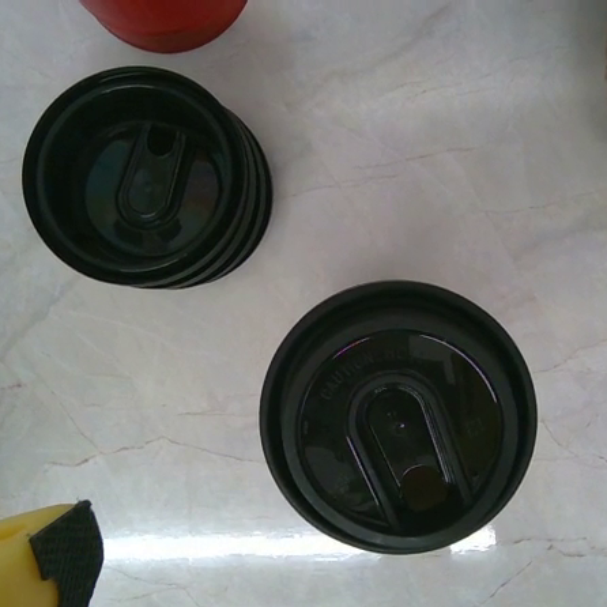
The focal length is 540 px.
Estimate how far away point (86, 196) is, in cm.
23.0
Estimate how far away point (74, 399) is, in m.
0.29
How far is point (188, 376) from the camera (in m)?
0.28
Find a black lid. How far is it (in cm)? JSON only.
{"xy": [400, 411], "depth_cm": 16.3}
